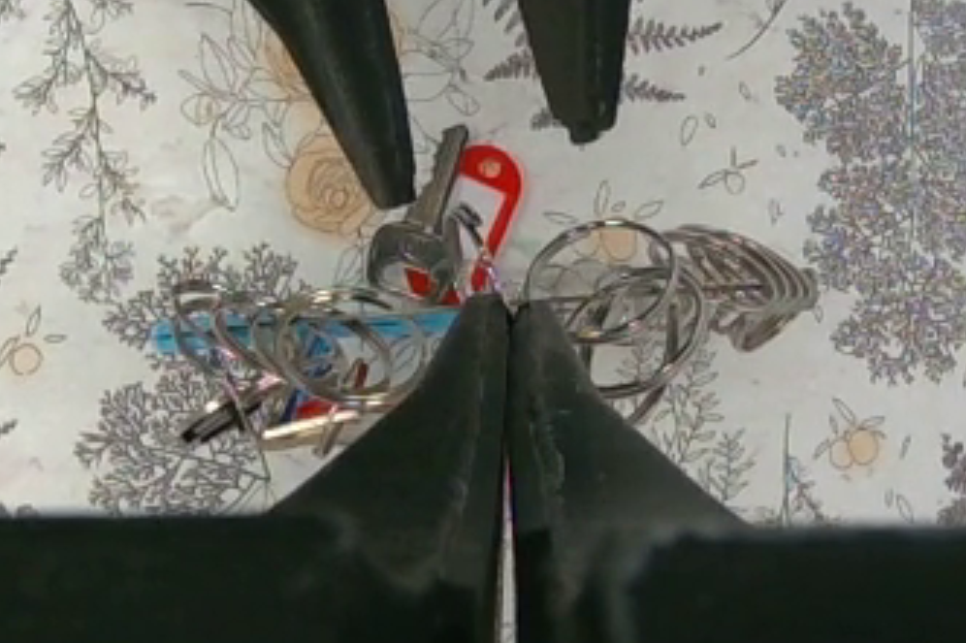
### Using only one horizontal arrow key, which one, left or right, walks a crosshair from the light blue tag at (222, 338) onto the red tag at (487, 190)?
Right

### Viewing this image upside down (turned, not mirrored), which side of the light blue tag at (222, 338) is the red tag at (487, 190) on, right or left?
Left

